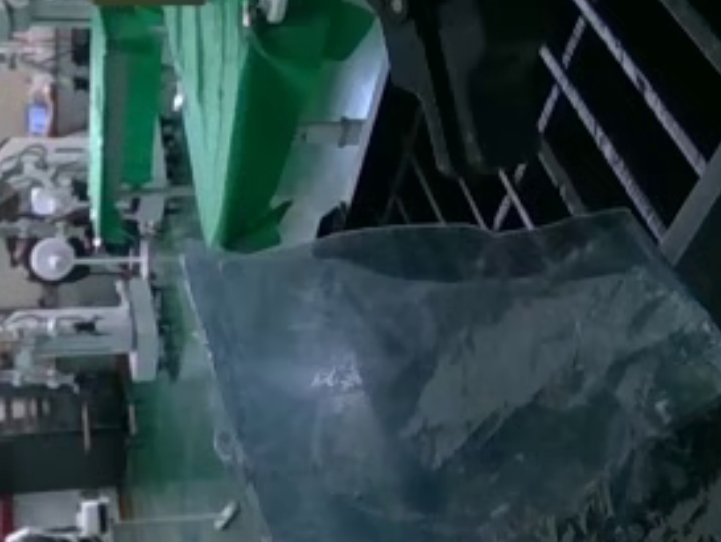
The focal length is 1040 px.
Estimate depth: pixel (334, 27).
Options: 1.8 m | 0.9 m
1.8 m
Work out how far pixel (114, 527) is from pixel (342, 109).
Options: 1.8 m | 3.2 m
3.2 m
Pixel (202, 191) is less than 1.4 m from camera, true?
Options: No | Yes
No
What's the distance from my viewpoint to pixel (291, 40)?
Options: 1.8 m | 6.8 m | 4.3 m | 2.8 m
1.8 m
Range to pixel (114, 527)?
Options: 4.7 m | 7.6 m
4.7 m
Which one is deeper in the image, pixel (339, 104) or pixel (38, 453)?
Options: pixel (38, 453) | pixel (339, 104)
pixel (38, 453)
